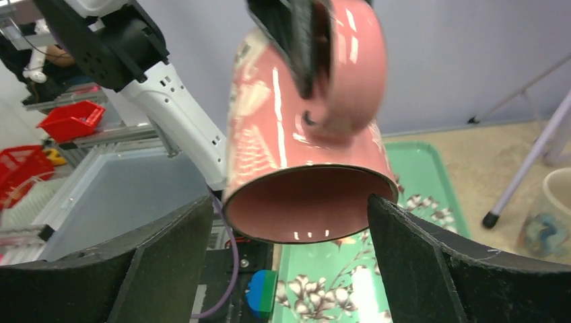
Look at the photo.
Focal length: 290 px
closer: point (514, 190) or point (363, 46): Point (363, 46).
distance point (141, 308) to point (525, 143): 30.0 in.
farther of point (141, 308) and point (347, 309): Point (347, 309).
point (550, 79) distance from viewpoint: 25.8 in.
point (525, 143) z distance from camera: 24.1 in.
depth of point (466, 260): 2.7 in.
